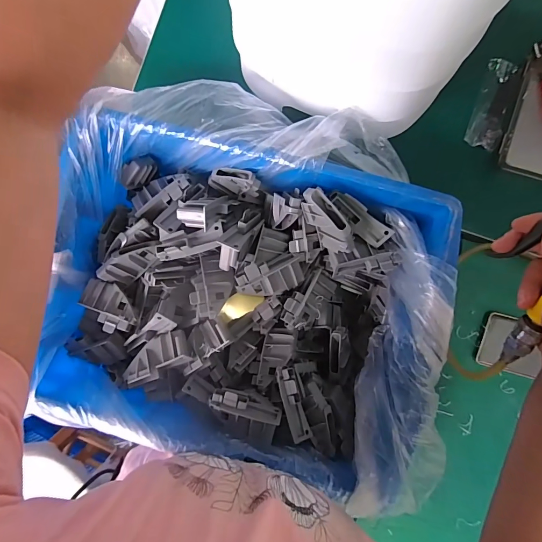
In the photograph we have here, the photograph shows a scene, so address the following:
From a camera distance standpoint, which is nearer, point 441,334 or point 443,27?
point 443,27

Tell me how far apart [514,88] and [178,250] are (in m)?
0.55

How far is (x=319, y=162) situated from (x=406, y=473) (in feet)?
1.29

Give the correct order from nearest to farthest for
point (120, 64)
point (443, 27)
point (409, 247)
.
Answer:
point (443, 27) < point (409, 247) < point (120, 64)

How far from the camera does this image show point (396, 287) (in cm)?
49.6

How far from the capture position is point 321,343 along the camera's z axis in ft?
1.94

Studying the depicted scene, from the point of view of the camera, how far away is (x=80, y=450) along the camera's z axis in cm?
111.8

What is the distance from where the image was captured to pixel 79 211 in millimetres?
497

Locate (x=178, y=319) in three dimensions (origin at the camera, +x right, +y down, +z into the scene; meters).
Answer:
(-0.145, 0.076, 0.546)

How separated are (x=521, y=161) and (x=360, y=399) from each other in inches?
16.11

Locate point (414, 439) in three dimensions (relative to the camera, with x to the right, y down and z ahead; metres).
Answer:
(0.175, 0.206, 0.425)

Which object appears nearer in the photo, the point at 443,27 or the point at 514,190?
the point at 443,27

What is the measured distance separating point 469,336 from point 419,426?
0.17 meters

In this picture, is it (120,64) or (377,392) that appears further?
(120,64)

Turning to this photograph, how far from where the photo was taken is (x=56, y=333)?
0.51 meters

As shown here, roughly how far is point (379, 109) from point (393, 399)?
0.38 meters

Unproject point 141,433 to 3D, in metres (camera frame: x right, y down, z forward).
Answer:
(-0.165, 0.207, 0.444)

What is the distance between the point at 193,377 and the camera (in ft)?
1.68

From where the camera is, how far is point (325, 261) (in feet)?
1.81

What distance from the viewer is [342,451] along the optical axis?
19.35 inches

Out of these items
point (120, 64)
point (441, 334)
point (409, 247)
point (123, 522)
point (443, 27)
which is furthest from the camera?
point (120, 64)

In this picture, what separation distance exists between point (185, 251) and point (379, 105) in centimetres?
33.0

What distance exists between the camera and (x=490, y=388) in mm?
526
